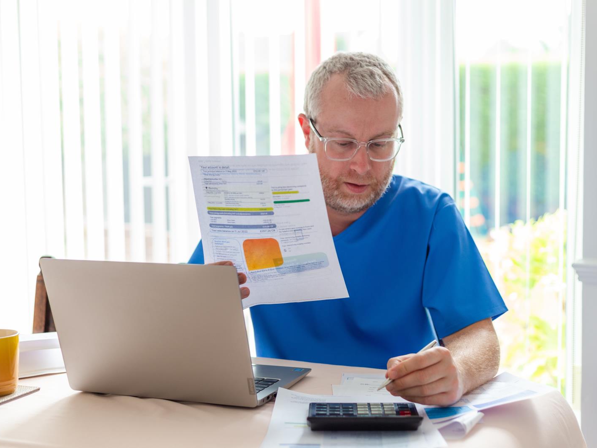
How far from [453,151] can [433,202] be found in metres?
0.83

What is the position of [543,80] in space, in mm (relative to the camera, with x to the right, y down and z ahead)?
(839, -490, 2100)

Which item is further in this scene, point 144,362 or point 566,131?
point 566,131

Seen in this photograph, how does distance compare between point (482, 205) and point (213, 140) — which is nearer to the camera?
point (482, 205)

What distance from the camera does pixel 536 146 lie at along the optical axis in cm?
212

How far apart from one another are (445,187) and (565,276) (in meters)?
0.51

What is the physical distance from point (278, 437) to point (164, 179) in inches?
79.6

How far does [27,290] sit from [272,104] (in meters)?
1.58

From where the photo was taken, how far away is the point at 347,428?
83 centimetres

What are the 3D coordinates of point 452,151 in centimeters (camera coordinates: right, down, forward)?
(56, -26, 222)

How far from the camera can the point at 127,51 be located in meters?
2.70

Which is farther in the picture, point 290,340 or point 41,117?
point 41,117

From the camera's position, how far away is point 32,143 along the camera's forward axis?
2.92m

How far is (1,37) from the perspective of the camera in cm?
287

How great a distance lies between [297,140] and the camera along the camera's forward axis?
8.21 feet

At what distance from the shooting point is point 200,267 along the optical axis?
88cm

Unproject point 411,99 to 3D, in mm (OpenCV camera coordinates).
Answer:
(409, -451, 2228)

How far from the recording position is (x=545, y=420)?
2.95 ft

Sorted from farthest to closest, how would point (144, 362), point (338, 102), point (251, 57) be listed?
point (251, 57), point (338, 102), point (144, 362)

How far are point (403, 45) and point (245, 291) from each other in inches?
54.5

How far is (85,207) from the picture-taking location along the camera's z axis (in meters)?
2.89

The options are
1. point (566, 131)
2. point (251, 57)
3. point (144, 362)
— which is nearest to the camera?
point (144, 362)

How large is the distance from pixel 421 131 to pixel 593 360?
0.95 m
